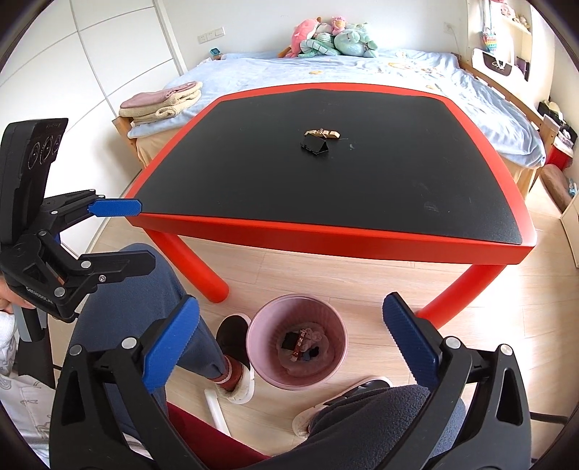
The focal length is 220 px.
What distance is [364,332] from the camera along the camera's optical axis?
1.895 ft

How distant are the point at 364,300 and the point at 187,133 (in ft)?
2.236

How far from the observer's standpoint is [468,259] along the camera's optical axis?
207mm

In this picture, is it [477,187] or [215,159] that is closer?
[477,187]

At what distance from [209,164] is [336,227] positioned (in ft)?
0.822

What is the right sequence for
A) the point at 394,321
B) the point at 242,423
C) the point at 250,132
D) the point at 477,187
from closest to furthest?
the point at 394,321, the point at 477,187, the point at 250,132, the point at 242,423

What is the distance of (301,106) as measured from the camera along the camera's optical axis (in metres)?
0.437

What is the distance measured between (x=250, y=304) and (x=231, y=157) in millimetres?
492

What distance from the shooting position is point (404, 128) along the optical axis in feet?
1.088

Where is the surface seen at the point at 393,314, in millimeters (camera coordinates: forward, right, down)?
(97, 52, 40)

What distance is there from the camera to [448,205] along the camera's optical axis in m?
0.222

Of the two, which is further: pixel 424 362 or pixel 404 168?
pixel 404 168

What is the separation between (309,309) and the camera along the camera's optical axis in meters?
0.515

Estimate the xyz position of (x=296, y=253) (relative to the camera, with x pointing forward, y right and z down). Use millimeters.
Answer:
(771, 27, 67)

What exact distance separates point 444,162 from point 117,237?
143.1cm

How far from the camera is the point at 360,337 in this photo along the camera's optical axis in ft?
1.877

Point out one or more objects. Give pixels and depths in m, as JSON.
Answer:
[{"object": "bed", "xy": [261, 71], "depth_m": 0.997}, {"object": "wrapper", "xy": [322, 133], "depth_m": 0.339}, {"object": "strip", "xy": [299, 344], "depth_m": 0.551}]

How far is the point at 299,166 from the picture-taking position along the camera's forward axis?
306 mm
